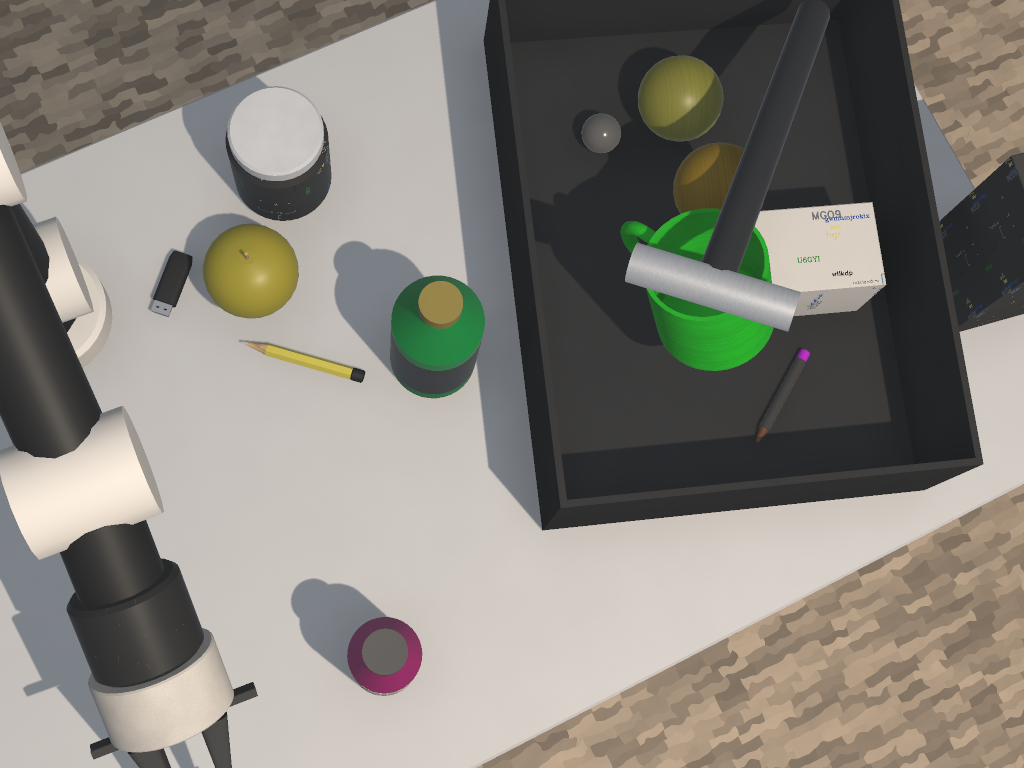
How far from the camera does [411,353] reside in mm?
1066

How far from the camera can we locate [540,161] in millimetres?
1219

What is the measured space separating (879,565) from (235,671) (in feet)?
3.565

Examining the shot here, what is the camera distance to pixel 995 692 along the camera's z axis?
1.945 meters

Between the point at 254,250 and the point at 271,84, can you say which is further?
the point at 271,84

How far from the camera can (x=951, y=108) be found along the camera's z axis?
83.42 inches

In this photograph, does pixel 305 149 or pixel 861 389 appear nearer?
pixel 305 149

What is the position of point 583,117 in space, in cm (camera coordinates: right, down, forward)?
(5.7, -21.4, 123.0)

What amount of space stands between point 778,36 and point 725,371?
0.948ft

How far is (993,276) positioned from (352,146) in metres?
0.498

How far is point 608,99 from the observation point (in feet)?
4.054

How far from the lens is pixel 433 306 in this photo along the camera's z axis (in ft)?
3.376

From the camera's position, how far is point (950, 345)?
109.9cm

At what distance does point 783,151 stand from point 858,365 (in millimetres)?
184

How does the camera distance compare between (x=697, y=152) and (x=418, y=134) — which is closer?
(x=697, y=152)

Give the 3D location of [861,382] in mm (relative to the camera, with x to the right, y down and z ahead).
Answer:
(274, -1, 1201)

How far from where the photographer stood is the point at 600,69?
124.1 cm

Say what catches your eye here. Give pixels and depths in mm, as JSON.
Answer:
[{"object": "plug", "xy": [171, 283], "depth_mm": 1165}, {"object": "pen", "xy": [782, 394], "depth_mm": 1185}]
